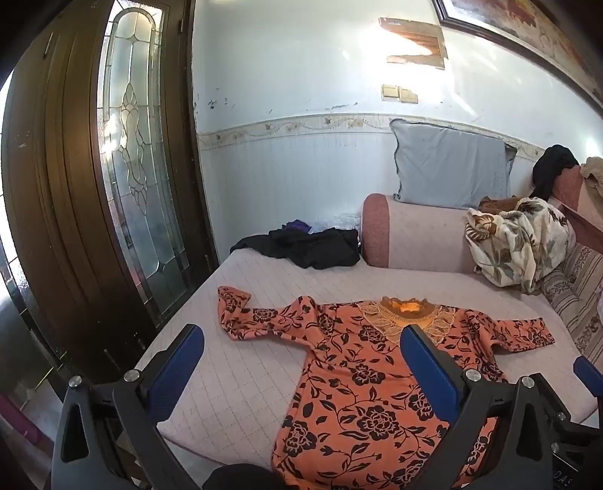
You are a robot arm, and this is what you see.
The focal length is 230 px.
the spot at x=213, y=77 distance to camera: 102.4 centimeters
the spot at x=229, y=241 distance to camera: 140.8 centimeters
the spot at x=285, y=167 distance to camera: 113.6 centimeters
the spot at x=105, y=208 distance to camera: 67.6 centimeters
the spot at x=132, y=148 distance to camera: 76.2 centimeters
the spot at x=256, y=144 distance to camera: 113.0 centimeters
